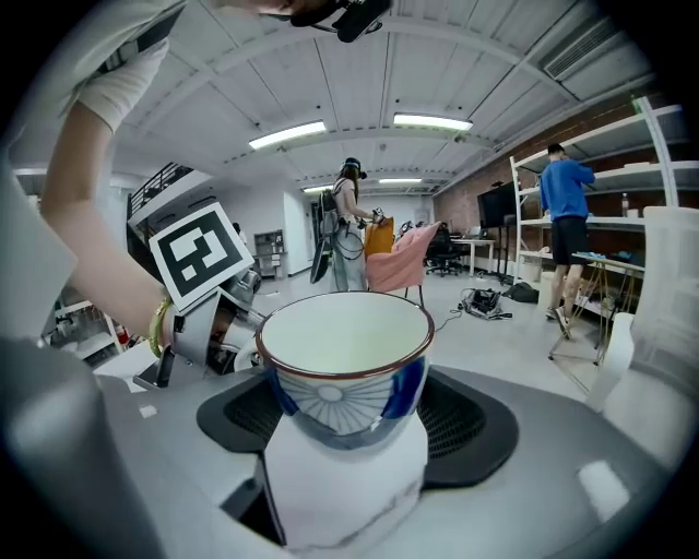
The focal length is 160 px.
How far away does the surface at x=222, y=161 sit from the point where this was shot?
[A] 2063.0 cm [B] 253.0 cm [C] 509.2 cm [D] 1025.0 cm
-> [B]
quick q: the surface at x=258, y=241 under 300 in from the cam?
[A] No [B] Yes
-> [B]
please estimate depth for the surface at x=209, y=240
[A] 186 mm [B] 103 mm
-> [B]
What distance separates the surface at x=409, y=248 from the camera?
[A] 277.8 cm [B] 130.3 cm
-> [B]
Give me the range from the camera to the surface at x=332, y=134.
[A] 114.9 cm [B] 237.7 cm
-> [B]
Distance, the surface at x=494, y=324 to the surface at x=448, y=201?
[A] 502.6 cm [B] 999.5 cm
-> [A]
